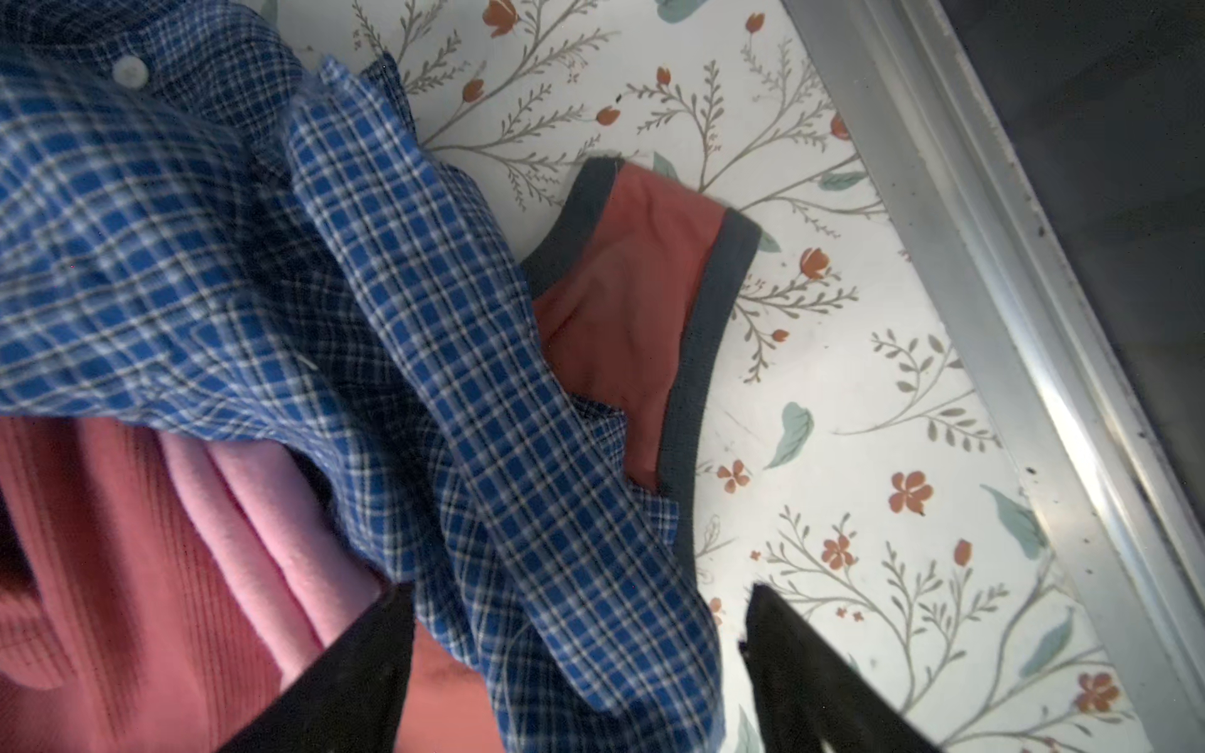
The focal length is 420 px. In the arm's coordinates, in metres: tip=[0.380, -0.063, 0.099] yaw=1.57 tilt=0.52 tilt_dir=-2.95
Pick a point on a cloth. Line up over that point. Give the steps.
Cloth: pixel (455, 405)
Going straight down, the gripper lands at: (578, 605)
Gap right in the image ≈ -0.026 m
Gap up in the image ≈ 0.042 m
Image right, in the arm's axes = (cos(yaw), sin(yaw)) = (cos(1.57), sin(1.57)) = (0.001, 1.000)
Image up, in the arm's axes = (-sin(yaw), cos(yaw)) = (-1.000, 0.001)
Move = gap right * image right + gap up * image up = -0.026 * (0.001, 1.000) + 0.042 * (-1.000, 0.001) = (-0.042, -0.026) m
Target = tip + move = (0.380, -0.063) + (-0.042, -0.026) = (0.338, -0.089) m
Length of the move = sqrt((-0.042)^2 + (-0.026)^2) = 0.049 m
Lined up before the move (within 0.02 m)? 0.049 >= 0.02, so no
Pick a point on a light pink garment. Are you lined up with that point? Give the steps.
Light pink garment: pixel (262, 523)
Going straight down, the gripper lands at: (578, 605)
Gap right in the image ≈ -0.085 m
Gap up in the image ≈ 0.013 m
Image right, in the arm's axes = (cos(yaw), sin(yaw)) = (cos(1.57), sin(1.57)) = (0.001, 1.000)
Image up, in the arm's axes = (-sin(yaw), cos(yaw)) = (-1.000, 0.001)
Move = gap right * image right + gap up * image up = -0.085 * (0.001, 1.000) + 0.013 * (-1.000, 0.001) = (-0.013, -0.085) m
Target = tip + move = (0.380, -0.063) + (-0.013, -0.085) = (0.367, -0.148) m
Length of the move = sqrt((-0.013)^2 + (-0.085)^2) = 0.086 m
Lined up (within 0.02 m)? 0.086 >= 0.02, so no
